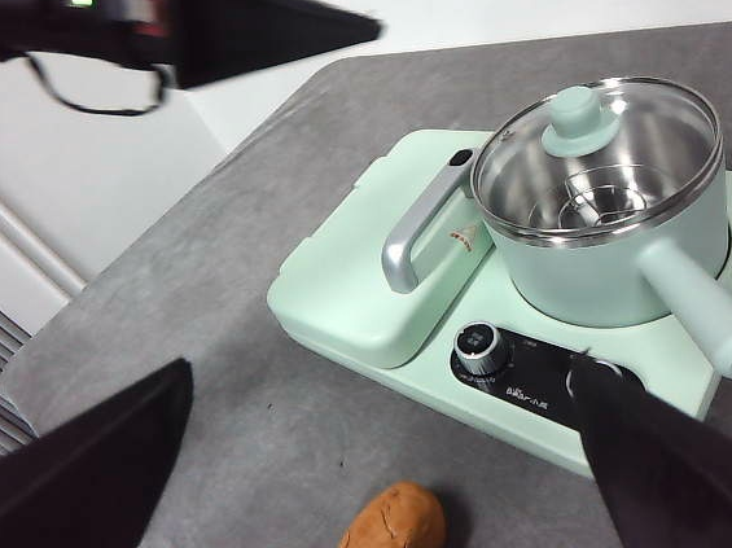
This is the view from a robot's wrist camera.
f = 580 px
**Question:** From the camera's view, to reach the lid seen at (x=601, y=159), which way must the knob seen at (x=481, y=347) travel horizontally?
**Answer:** right

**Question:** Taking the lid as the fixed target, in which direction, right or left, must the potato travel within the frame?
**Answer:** right

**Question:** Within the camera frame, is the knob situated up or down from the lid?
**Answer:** down

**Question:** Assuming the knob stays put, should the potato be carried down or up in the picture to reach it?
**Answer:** up

